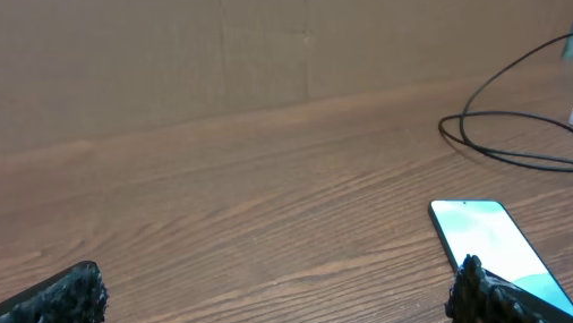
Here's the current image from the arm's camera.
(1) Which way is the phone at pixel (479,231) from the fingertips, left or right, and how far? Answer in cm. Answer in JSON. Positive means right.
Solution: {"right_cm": 18.5}
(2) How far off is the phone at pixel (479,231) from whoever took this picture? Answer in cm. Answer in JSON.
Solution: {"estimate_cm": 34.8}
